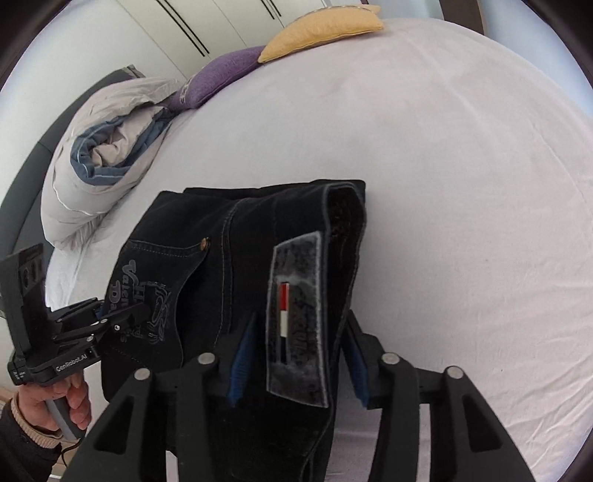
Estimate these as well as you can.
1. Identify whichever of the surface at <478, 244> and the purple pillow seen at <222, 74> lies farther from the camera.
the purple pillow seen at <222, 74>
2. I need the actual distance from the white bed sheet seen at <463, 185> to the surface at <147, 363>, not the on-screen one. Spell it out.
thirty centimetres
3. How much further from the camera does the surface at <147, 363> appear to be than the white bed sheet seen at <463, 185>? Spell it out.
three centimetres
